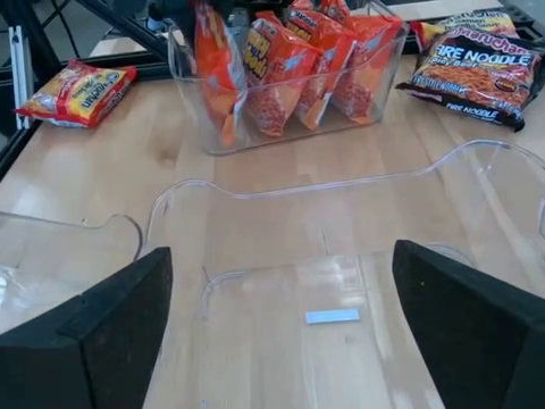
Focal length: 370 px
In the picture, would the carried packet at (218,61) be moved right or left to get to the dark brown Maruchan noodle packet at (484,69)?
A: right B: left
A: right
Looking at the photo, should the gripper move up or down to increase its distance from the carried packet at (218,61)?
A: up B: down
B: down
With a forward move of 18 centimeters, do the fingertips end up short of where they'd be level with the dark brown Maruchan noodle packet at (484,69)?
A: No B: Yes
B: Yes
